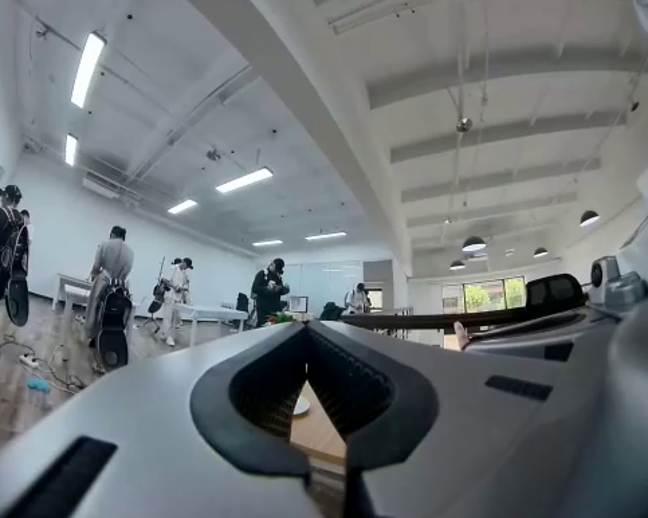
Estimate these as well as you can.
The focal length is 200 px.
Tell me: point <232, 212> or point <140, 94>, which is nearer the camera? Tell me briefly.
Point <140, 94> is the nearer one.
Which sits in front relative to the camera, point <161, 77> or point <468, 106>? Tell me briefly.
Point <161, 77> is nearer the lens.
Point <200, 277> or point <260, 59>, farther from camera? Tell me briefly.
That's point <200, 277>.
